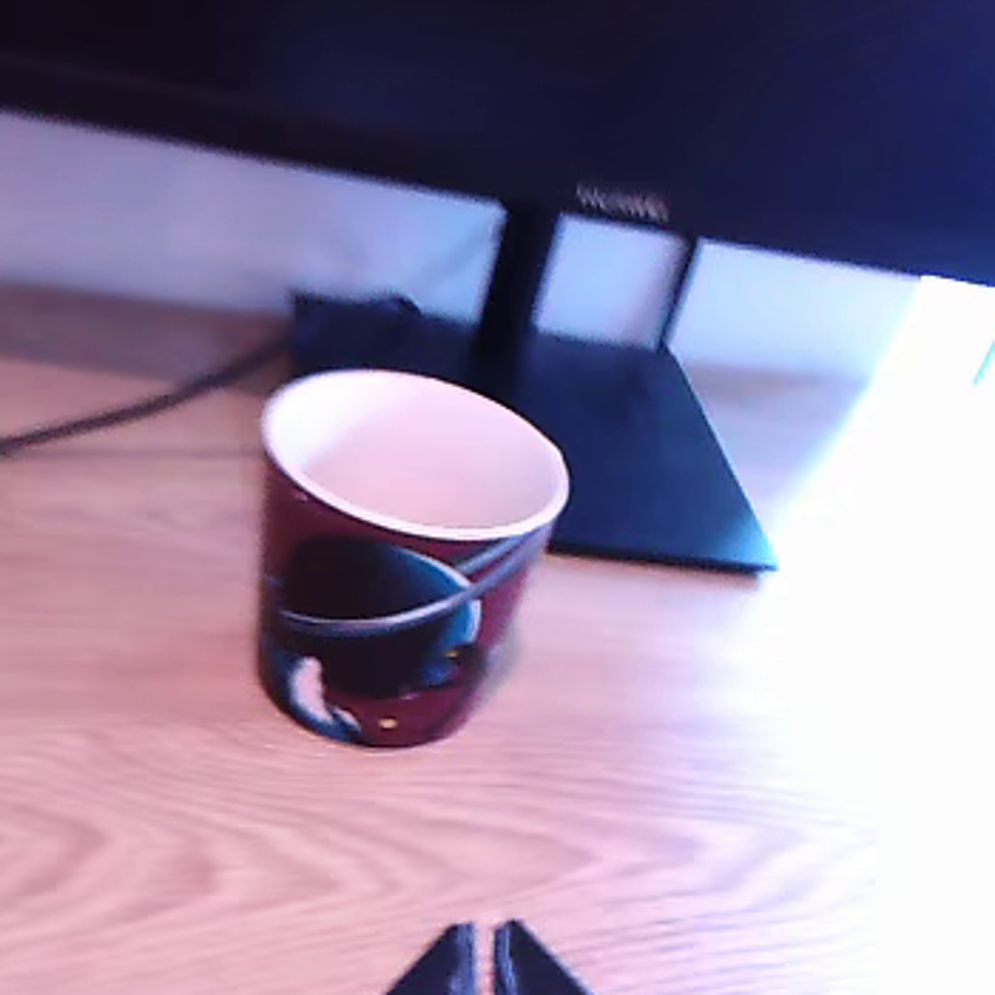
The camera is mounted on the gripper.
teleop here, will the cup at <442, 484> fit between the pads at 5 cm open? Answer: No
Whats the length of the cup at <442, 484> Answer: ~10.7 cm
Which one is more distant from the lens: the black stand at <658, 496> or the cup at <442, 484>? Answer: The black stand
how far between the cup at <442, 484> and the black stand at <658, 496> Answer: ~14.9 cm
